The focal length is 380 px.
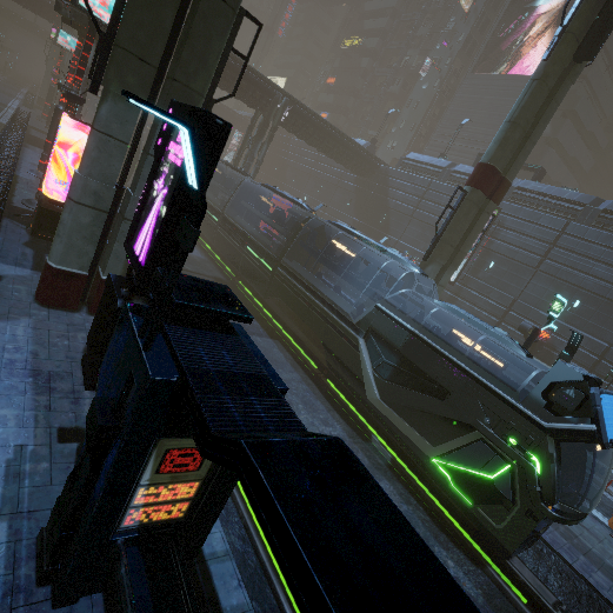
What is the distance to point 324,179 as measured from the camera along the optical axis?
4571 centimetres

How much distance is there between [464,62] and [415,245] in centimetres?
3464

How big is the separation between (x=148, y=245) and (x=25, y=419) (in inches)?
148

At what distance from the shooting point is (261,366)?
465 cm

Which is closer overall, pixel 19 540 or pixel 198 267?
pixel 19 540

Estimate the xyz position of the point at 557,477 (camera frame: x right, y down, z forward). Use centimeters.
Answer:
(597, 409, 937)

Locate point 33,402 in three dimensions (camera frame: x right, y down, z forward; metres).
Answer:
(-5.13, 1.81, 6.84)

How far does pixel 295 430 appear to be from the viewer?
3770 millimetres

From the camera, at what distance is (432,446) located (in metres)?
11.8

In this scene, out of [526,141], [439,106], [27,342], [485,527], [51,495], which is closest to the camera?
[51,495]

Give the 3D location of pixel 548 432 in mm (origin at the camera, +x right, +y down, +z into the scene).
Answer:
(5831, 3047, 9434)

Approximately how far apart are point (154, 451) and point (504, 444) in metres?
9.18

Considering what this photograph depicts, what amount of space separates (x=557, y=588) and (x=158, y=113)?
14530mm

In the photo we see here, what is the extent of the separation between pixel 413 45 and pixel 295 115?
37.4 metres

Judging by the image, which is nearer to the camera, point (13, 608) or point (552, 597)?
point (13, 608)

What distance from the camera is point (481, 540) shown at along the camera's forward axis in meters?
11.0

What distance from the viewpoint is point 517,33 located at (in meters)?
56.3

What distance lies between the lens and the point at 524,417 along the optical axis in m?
9.88

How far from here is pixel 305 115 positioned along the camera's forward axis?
32387mm

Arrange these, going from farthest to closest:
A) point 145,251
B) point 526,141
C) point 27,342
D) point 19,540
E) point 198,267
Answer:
point 198,267 → point 526,141 → point 27,342 → point 145,251 → point 19,540

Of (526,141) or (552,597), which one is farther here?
(526,141)

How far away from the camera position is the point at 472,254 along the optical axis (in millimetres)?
29827

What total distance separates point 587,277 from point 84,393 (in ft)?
92.3
